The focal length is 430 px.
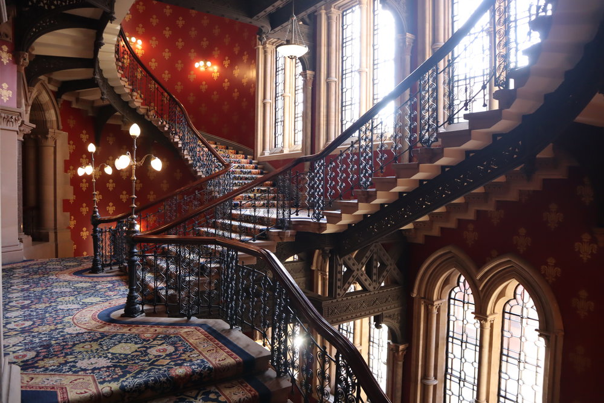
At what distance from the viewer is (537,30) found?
9.88 feet

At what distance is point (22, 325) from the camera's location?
4418 millimetres

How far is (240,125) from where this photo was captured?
1292 cm

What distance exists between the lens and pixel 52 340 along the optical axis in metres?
3.99

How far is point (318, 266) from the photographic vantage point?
9172 mm

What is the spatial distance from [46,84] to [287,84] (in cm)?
569

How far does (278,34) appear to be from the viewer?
895 centimetres

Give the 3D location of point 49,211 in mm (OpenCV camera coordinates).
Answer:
(-6279, 256, 10656)

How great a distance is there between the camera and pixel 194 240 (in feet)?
14.2

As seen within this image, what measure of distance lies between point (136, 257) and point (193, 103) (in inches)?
369

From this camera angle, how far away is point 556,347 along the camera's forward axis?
5.57 meters

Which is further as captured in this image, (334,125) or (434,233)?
(334,125)

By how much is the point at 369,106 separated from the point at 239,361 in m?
6.33

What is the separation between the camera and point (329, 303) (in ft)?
22.8

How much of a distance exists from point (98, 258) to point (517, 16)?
24.3ft

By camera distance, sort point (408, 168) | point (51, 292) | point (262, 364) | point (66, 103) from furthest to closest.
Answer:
point (66, 103)
point (51, 292)
point (408, 168)
point (262, 364)

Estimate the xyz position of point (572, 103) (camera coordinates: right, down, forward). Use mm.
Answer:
(2291, -829, 3627)

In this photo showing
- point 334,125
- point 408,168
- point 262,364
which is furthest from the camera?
point 334,125

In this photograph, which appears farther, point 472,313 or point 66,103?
point 66,103

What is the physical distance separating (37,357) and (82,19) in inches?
232

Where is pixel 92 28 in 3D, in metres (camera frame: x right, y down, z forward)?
(-3.60, -2.98, 7.35)

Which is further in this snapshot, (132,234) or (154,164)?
(154,164)

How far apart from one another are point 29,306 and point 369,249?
487cm
